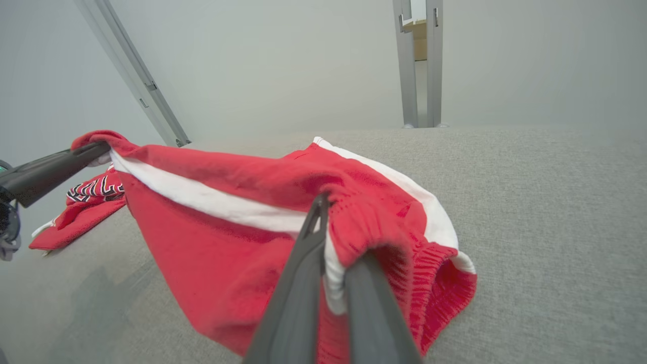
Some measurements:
**Question:** Tell me if the point at (588, 174) is nearer to the camera than 40 centimeters.
**Answer:** yes

**Question:** Give me the depth of the point at (431, 108).
**Answer:** Close to 63.8 centimeters.

**Question:** Which of these is closer to the viewer: the point at (508, 83) or the point at (180, 329)?
**Answer:** Should be the point at (180, 329).

**Question:** Which of these is closer to the viewer: the point at (94, 295) or the point at (90, 197)?
**Answer:** The point at (94, 295) is nearer.

**Question:** At what distance from the camera does the point at (391, 51) appear?
**Answer:** 59.7 centimeters from the camera.

